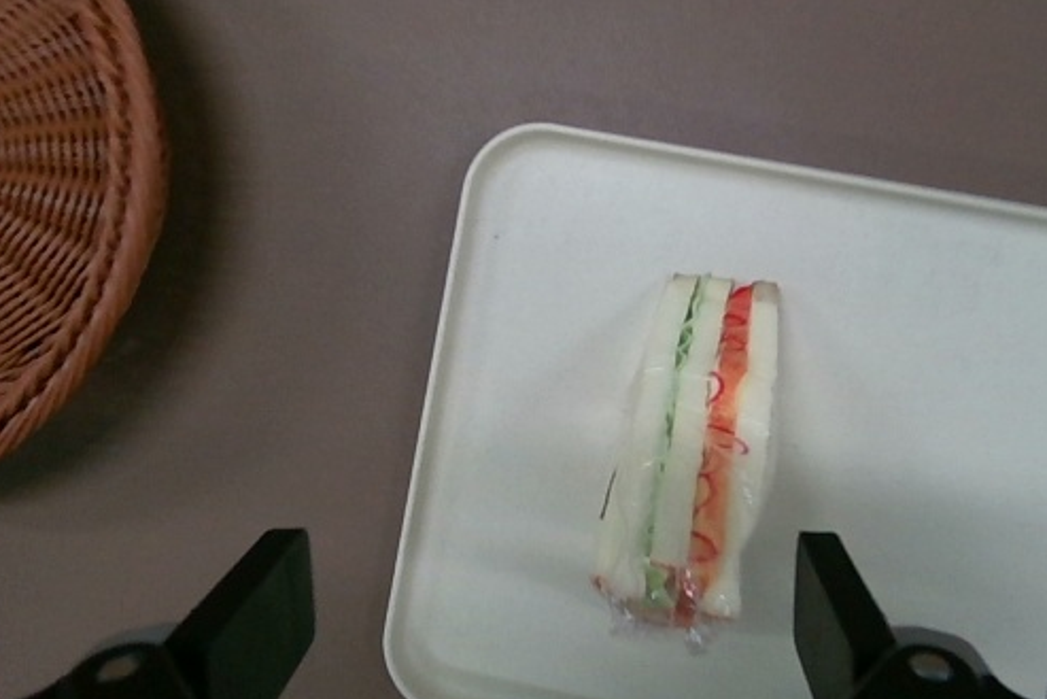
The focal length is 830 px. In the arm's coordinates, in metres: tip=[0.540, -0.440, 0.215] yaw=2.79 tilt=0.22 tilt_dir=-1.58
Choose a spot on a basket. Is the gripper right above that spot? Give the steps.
Basket: pixel (52, 173)
Spot straight below the gripper: (625, 415)
Gap right in the picture: about -0.258 m
Gap up in the picture: about 0.111 m
Picture right, in the arm's axes = (cos(yaw), sin(yaw)) = (cos(2.79), sin(2.79)) = (-0.939, 0.344)
Picture up, in the arm's axes = (-sin(yaw), cos(yaw)) = (-0.344, -0.939)
Move = gap right * picture right + gap up * picture up = -0.258 * (-0.939, 0.344) + 0.111 * (-0.344, -0.939) = (0.204, -0.193) m
New position = tip + move = (0.540, -0.440) + (0.204, -0.193) = (0.744, -0.633) m
Length of the move = sqrt(0.204^2 + (-0.193)^2) = 0.281 m
Lined up (within 0.02 m)? 0.281 >= 0.02, so no
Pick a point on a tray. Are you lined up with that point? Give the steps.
Tray: pixel (1037, 404)
Spot straight below the gripper: (625, 415)
Gap right in the picture: about 0.176 m
Gap up in the picture: about 0.003 m
Picture right, in the arm's axes = (cos(yaw), sin(yaw)) = (cos(2.79), sin(2.79)) = (-0.939, 0.344)
Picture up, in the arm's axes = (-sin(yaw), cos(yaw)) = (-0.344, -0.939)
Move = gap right * picture right + gap up * picture up = 0.176 * (-0.939, 0.344) + 0.003 * (-0.344, -0.939) = (-0.166, 0.058) m
New position = tip + move = (0.540, -0.440) + (-0.166, 0.058) = (0.374, -0.382) m
Length of the move = sqrt((-0.166)^2 + 0.058^2) = 0.176 m
Lined up (within 0.02 m)? 0.176 >= 0.02, so no
